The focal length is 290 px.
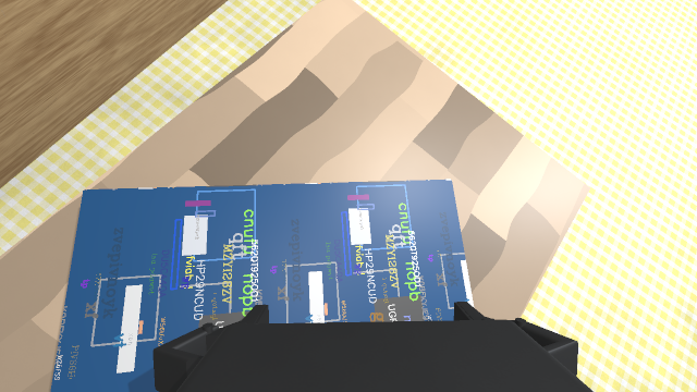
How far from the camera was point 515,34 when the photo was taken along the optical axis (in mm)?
300

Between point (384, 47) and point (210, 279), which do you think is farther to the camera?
point (384, 47)

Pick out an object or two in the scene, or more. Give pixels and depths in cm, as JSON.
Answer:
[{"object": "book", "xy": [245, 260], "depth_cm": 18.3}]

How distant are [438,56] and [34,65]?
573mm

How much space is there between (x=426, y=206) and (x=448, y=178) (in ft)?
0.152

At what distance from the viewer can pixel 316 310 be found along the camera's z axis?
18.2cm

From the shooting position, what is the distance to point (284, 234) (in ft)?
0.627

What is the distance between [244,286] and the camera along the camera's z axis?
179 millimetres

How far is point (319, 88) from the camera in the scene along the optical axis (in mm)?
246

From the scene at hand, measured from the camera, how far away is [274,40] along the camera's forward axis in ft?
0.827

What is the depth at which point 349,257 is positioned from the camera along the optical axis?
0.635 ft

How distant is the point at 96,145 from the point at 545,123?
377 mm

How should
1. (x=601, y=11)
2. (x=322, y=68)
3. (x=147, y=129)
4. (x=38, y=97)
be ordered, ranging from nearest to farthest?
(x=147, y=129)
(x=322, y=68)
(x=601, y=11)
(x=38, y=97)

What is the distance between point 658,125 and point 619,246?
148mm

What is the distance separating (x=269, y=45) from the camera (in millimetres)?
250

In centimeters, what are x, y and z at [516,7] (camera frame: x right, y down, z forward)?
(18.1, -20.3, 31.1)

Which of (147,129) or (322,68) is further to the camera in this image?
(322,68)

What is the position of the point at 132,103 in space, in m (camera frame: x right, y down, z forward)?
(-0.166, -0.071, 0.222)
